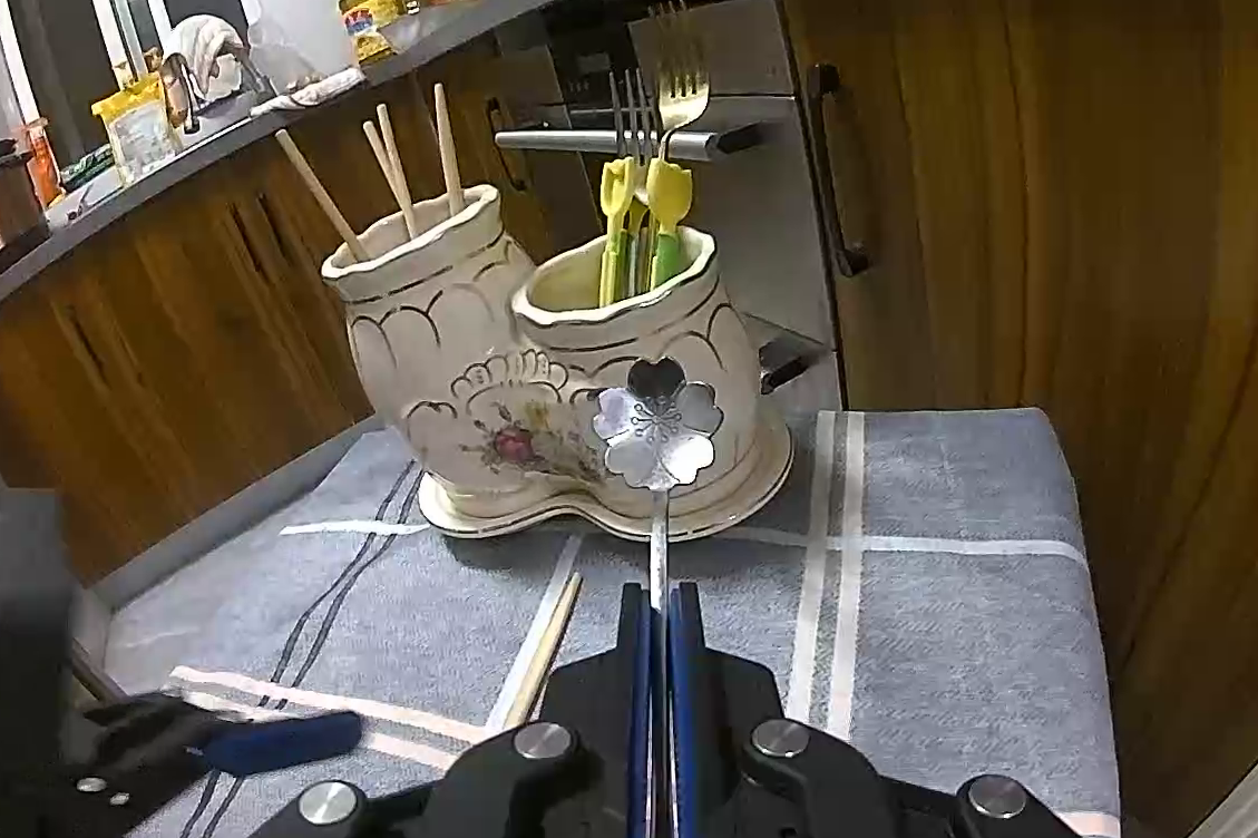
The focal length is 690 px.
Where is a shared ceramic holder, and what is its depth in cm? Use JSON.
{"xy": [484, 357], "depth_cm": 25.8}
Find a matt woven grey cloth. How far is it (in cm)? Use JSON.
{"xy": [912, 593], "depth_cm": 24.1}
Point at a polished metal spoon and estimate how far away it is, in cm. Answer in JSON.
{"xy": [657, 427], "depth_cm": 14.4}
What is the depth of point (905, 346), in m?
0.46
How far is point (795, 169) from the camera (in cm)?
46.6
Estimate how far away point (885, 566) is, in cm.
25.6
